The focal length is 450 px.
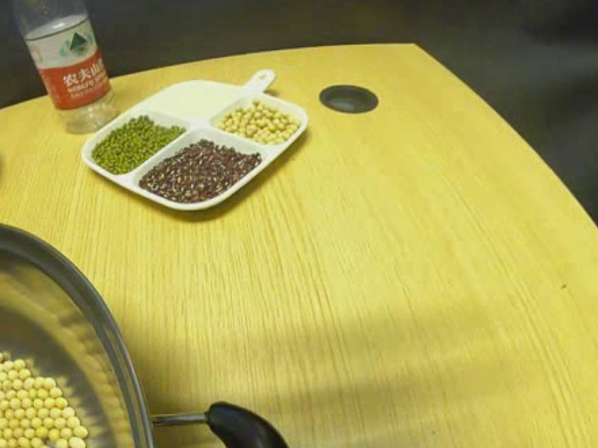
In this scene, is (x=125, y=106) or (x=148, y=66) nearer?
(x=125, y=106)

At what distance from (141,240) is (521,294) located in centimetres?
24.6

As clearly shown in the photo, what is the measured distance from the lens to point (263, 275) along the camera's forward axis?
0.821 feet

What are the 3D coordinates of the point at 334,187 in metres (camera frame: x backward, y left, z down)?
(-0.304, -0.025, -0.029)

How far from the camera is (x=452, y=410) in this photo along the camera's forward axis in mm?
188

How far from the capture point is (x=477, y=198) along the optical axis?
29.6cm

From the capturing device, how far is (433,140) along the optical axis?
348 mm

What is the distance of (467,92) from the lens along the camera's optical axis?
41.3 centimetres

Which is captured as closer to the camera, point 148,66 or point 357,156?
point 357,156

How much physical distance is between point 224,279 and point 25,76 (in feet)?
1.41

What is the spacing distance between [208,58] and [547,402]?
1.662 ft

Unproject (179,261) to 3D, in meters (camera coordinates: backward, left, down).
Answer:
(-0.260, 0.073, 0.026)

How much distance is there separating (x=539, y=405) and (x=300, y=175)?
0.758 feet

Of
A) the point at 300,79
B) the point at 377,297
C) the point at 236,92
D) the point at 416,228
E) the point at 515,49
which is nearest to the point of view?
the point at 377,297

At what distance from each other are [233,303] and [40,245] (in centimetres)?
11.6

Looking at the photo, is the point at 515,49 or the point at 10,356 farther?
the point at 515,49

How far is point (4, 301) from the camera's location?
0.17 meters

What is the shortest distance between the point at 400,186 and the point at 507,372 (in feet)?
0.53

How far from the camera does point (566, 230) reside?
0.27 metres

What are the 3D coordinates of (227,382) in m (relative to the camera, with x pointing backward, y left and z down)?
(-0.201, 0.034, 0.090)

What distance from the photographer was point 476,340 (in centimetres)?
21.6

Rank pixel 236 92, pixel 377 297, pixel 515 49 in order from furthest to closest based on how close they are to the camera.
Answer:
pixel 515 49
pixel 236 92
pixel 377 297

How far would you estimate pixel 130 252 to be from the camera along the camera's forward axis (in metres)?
0.27
